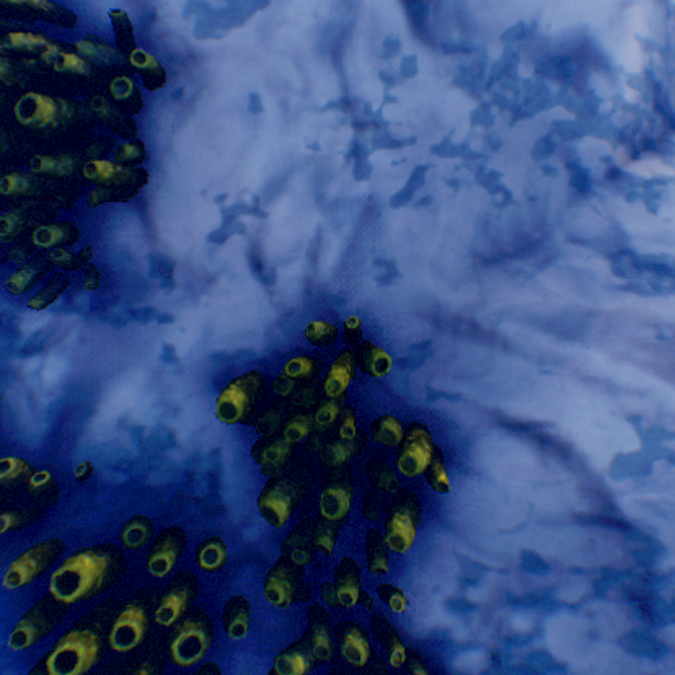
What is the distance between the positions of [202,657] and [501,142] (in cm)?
335

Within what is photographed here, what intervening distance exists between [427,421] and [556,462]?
75 centimetres

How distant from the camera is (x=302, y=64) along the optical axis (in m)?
2.93

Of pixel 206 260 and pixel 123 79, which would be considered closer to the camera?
pixel 123 79

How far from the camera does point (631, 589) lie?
284 cm

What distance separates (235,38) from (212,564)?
3019 mm

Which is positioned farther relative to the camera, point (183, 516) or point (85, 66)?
point (183, 516)

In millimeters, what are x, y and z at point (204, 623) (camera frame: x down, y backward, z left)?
(1530, -3119, 710)

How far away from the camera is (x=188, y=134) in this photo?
317 cm

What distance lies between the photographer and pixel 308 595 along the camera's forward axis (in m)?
3.33

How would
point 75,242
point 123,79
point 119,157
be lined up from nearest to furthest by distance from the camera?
point 123,79 < point 119,157 < point 75,242

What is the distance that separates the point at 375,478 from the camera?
319 centimetres

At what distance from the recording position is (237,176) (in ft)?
10.3

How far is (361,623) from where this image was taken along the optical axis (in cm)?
330

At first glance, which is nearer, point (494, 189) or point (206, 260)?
point (494, 189)

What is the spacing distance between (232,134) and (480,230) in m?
1.63

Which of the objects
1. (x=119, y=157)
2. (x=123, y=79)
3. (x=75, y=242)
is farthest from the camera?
(x=75, y=242)

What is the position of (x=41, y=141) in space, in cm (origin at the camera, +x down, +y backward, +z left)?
(-115, -301, 171)

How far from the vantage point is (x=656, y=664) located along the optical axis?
2.80m

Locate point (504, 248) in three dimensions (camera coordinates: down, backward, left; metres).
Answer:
(-0.56, -3.13, -1.04)

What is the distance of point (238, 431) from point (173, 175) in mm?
1676

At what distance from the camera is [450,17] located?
288cm

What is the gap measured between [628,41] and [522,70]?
0.74 metres
